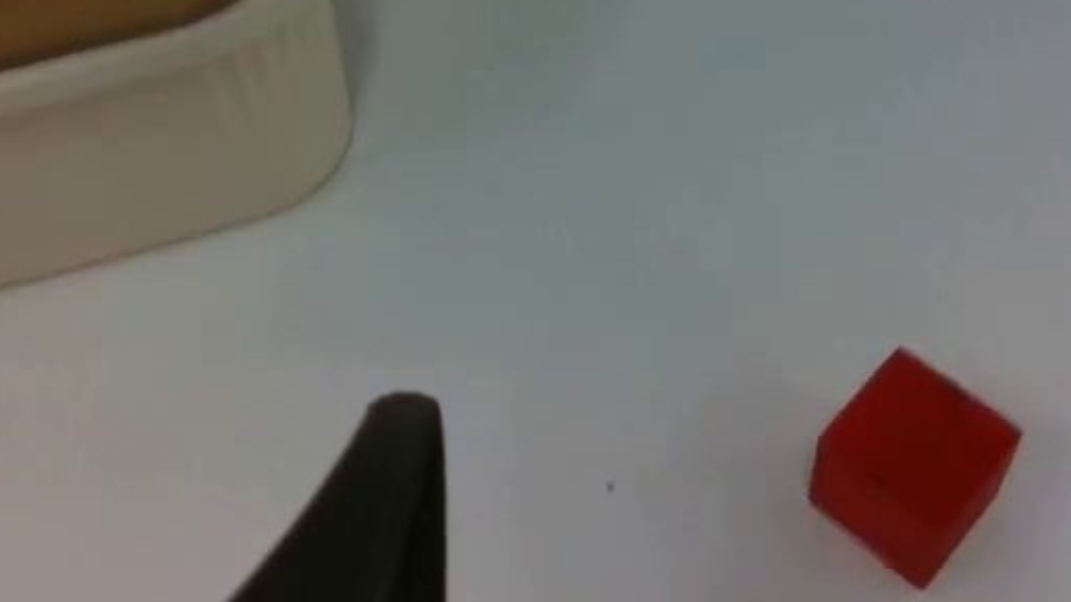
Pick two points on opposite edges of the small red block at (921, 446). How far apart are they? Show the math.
True size ≈ 6.7 cm
Endpoints: (854, 537), (964, 391)
Size in the image = √((964 - 854)² + (537 - 391)²) = 183 px
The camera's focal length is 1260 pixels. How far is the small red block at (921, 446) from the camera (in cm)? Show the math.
Depth = focal length × true size / size in the image = 1260 × 6.7 / 183 = 46.1 cm
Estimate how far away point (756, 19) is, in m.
0.644
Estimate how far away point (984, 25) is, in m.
0.621
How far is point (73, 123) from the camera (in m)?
0.503
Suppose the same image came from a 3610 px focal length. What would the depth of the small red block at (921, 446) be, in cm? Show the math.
Depth = focal length × true size / size in the image = 3610 × 6.7 / 183 = 132.2 cm
